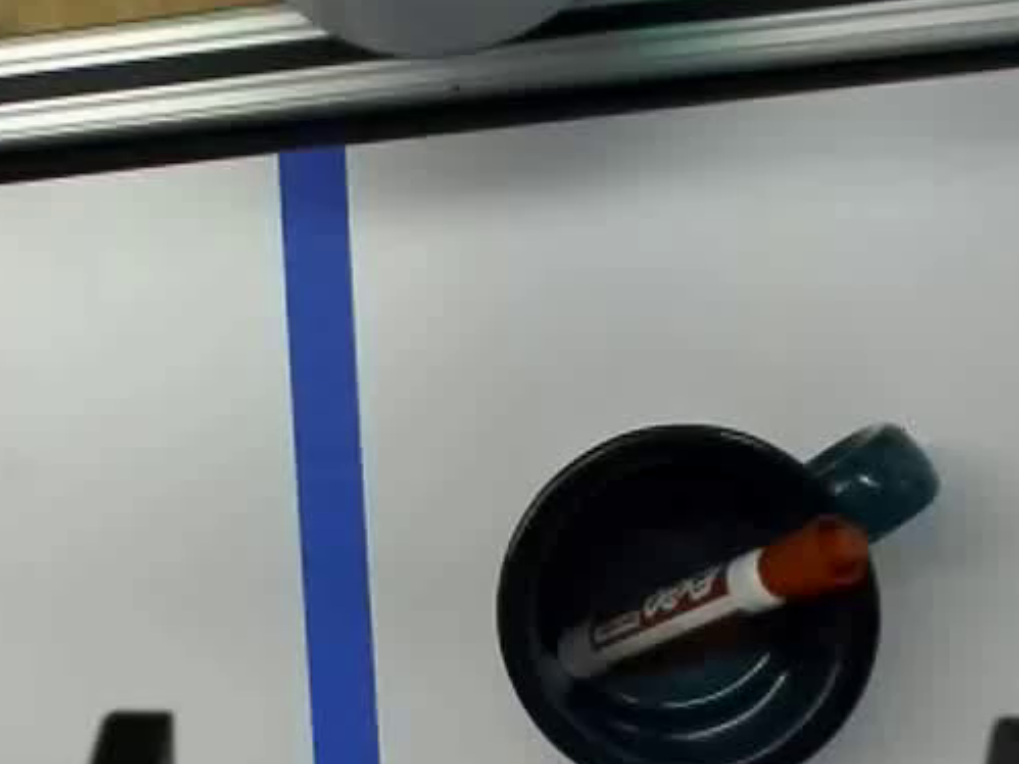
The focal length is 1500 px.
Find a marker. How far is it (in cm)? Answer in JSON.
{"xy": [811, 566], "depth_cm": 38.7}
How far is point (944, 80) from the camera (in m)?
0.476
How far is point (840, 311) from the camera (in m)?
0.487
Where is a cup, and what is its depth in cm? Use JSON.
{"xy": [701, 720], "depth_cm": 44.3}
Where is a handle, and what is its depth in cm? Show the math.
Pixel: (875, 468)
Opposite edges: (849, 433), (906, 521)
Span in pixels = √((906 - 849)² + (521 - 433)²) = 105 px
Physical span ≈ 2.9 cm
Depth = focal length × physical span / span in pixels = 1500 × 2.9 / 105 = 41.4 cm
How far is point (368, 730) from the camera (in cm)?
52.9
